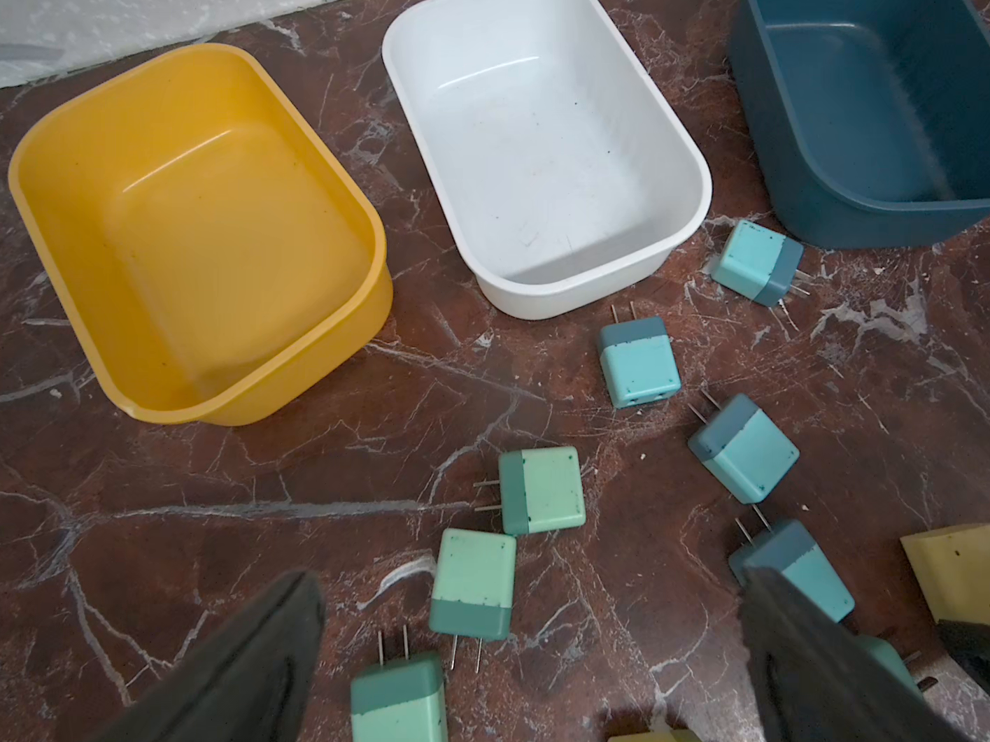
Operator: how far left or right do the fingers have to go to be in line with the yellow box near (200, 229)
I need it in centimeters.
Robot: Just about 24.1 cm to the left.
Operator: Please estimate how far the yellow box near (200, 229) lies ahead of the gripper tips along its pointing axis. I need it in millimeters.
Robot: It's 278 mm.
